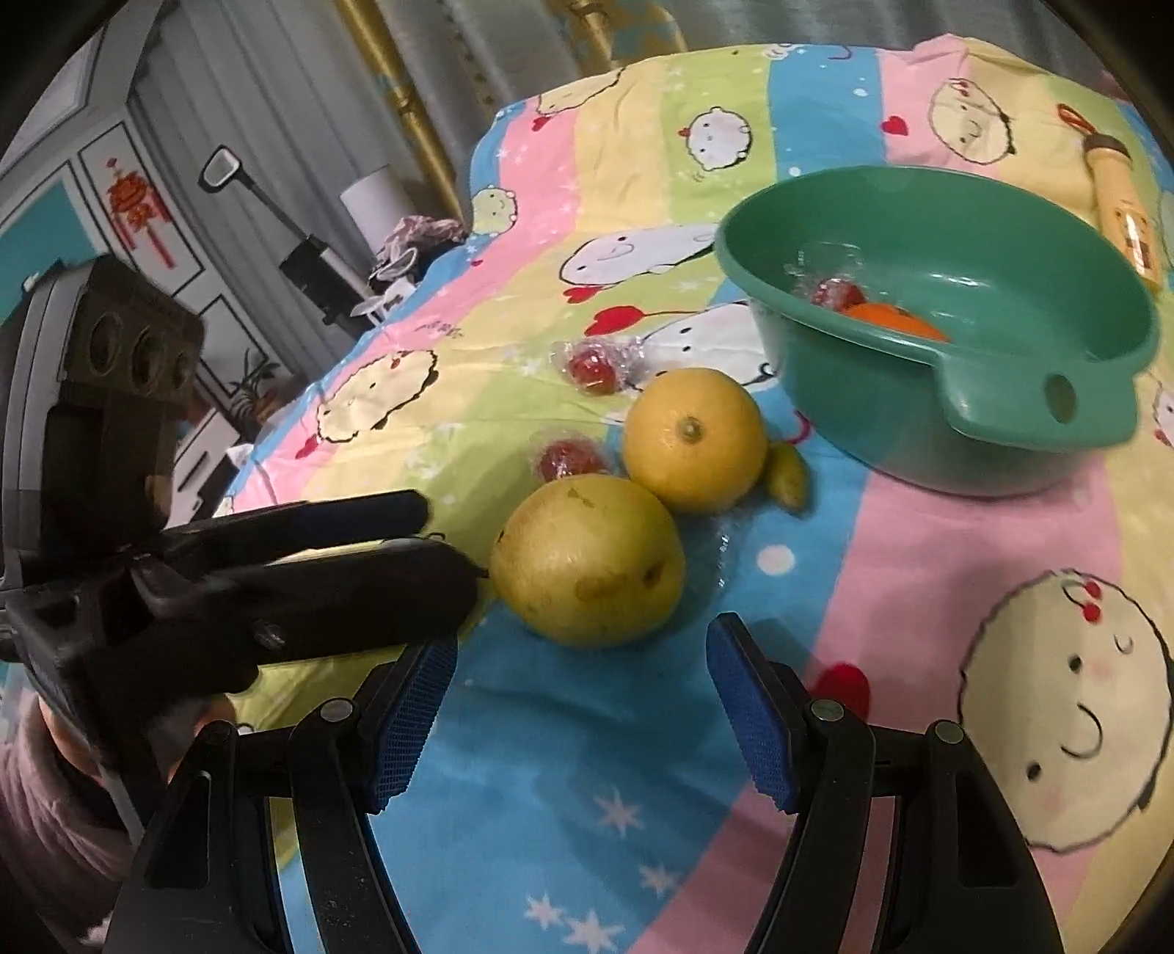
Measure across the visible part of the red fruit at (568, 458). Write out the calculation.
Actual span ~ 2.8 cm
Edge pixels: (537, 463), (600, 453)
Span in pixels = sqrt((600 - 537)**2 + (463 - 453)**2) = 64 px
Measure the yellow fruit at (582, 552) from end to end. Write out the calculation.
Actual span ~ 5.3 cm
Edge pixels: (528, 498), (656, 626)
Span in pixels = sqrt((656 - 528)**2 + (626 - 498)**2) = 181 px
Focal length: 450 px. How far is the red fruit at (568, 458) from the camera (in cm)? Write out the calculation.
Distance from the camera = focal length * actual span / span in pixels = 450 * 2.8 / 64 = 19.7 cm
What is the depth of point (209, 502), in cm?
154.7
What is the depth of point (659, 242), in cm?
37.5
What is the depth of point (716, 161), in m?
0.37
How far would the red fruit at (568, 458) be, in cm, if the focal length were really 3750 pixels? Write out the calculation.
Distance from the camera = focal length * actual span / span in pixels = 3750 * 2.8 / 64 = 164.1 cm
